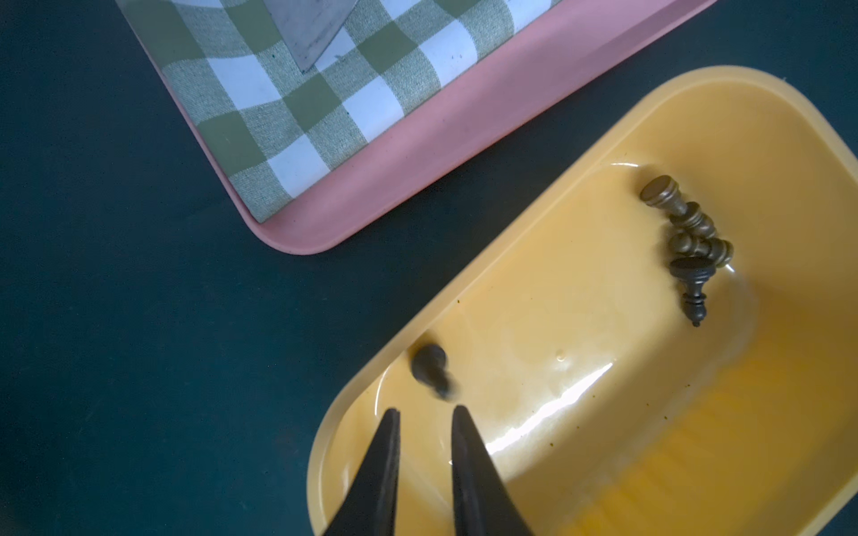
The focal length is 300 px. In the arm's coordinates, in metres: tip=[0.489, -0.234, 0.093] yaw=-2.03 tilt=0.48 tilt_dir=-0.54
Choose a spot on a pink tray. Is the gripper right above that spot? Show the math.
Pink tray: at (418, 170)
Spot straight below the gripper: (419, 361)
Offset right in the picture ≈ -0.001 m
Offset up in the picture ≈ 0.097 m
Picture right, in the arm's axes = (cos(yaw), sin(yaw)) = (cos(-2.03), sin(-2.03)) = (-0.443, -0.896)
Picture up, in the arm's axes = (-sin(yaw), cos(yaw)) = (0.896, -0.443)
Move = offset right · picture right + offset up · picture up = -0.001 · (-0.443, -0.896) + 0.097 · (0.896, -0.443) = (0.087, -0.042) m
Target = tip + move = (0.489, -0.234) + (0.087, -0.042) = (0.576, -0.276) m
Length of the move = √(0.087² + (-0.042)²) = 0.097 m
Lined up (within 0.02 m)? 0.097 ≥ 0.02, so no
